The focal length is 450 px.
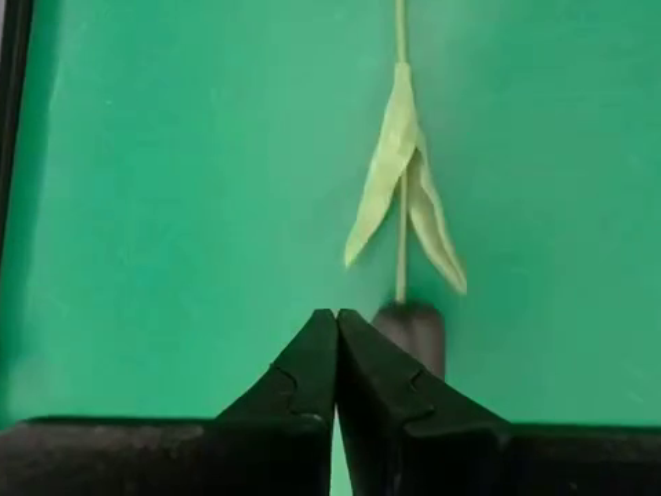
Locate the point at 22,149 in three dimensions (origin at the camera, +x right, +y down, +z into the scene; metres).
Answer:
(-0.204, -0.065, 0.278)

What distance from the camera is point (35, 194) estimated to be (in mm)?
277

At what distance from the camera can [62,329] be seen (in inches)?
10.88

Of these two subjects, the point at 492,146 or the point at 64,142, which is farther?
the point at 64,142

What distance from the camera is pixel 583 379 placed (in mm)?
219

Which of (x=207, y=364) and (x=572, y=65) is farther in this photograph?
(x=207, y=364)

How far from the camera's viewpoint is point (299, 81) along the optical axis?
0.239 metres

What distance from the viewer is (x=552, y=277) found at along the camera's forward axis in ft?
0.717

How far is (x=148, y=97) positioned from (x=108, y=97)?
2.9 centimetres

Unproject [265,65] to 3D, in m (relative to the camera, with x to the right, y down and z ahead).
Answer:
(-0.036, -0.100, 0.243)

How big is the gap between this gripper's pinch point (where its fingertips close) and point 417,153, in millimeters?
143

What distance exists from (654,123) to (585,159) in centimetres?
3.0

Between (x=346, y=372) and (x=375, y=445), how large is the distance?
14 mm

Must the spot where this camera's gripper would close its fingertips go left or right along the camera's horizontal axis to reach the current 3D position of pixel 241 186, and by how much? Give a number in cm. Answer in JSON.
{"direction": "left", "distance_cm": 5.2}

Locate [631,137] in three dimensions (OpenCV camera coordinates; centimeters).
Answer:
(13.4, -5.0, 21.0)

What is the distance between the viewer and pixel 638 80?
20.9 cm

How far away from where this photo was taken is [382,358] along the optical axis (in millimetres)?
77

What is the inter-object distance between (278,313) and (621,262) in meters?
0.167

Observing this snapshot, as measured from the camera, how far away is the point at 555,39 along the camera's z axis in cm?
21.4

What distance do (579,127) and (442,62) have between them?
7.0cm

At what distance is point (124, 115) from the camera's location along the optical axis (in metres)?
0.262

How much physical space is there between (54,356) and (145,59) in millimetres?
198

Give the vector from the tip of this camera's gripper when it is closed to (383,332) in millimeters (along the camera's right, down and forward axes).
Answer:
(25, 23, 118)

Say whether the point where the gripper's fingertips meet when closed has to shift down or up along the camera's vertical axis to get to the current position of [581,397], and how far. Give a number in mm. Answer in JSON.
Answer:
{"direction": "down", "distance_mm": 51}

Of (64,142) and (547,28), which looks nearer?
(547,28)
